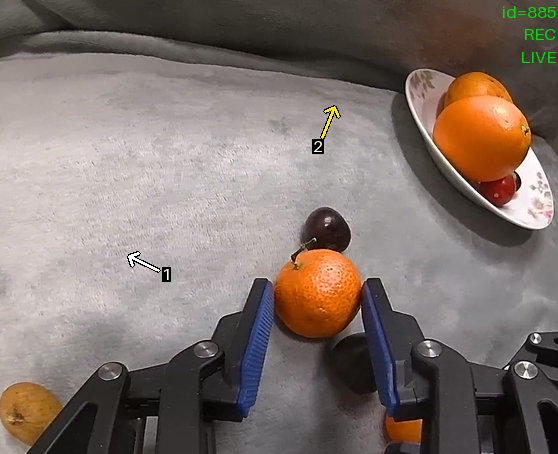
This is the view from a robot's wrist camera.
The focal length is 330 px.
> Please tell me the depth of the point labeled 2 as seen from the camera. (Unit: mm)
221 millimeters.
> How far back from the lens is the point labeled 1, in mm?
128 millimeters.
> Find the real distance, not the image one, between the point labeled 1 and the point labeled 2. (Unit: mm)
170 millimeters.
